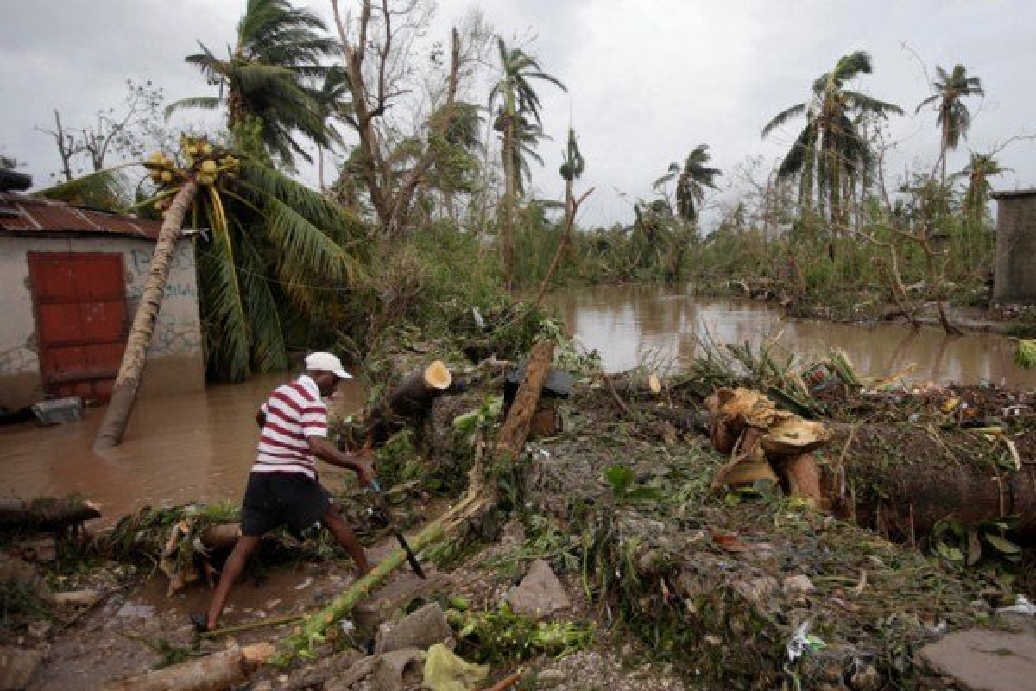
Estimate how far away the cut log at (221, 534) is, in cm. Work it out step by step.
Edges: (200, 538), (241, 533)
True span ~ 26.7 cm
Span in the image = sqrt((241 - 200)**2 + (538 - 533)**2) = 41 px
Focal length ~ 700 px
Distance from the camera = focal length * true span / span in the image = 700 * 26.7 / 41 = 455.9 cm
